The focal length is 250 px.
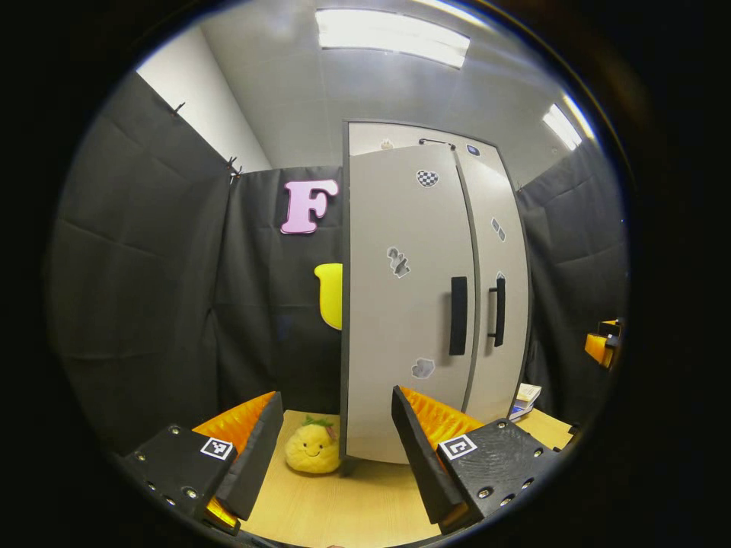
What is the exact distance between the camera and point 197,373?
87.5cm

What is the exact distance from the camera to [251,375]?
1.137 metres

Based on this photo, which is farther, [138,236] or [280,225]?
[280,225]

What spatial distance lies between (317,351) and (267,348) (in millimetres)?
276

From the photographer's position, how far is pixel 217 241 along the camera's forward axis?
109.4 centimetres

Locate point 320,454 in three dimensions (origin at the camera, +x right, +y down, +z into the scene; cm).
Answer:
(-10.5, 58.2, 50.1)

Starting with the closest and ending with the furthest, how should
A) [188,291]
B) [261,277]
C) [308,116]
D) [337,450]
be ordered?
[337,450] → [188,291] → [261,277] → [308,116]

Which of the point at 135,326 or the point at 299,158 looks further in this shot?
the point at 299,158

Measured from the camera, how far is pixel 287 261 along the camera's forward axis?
4.143 ft

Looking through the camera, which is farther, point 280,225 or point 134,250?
point 280,225

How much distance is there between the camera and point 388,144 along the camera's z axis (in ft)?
1.956

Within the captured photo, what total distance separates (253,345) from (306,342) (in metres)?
0.294

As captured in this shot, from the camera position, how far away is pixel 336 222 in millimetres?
1331

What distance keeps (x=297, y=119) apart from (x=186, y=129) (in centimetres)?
191.3

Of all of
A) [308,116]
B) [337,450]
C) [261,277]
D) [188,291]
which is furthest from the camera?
[308,116]

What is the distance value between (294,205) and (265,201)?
182 mm

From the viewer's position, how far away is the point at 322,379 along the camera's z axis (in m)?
1.189

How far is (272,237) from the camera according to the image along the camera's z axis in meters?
1.263

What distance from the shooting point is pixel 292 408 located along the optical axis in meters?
1.130

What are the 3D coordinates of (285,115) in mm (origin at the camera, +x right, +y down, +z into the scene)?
(-834, -2062, 2087)

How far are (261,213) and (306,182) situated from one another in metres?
0.343

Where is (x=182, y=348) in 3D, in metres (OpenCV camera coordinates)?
(-0.807, 0.381, 0.811)

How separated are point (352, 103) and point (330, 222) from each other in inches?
73.38
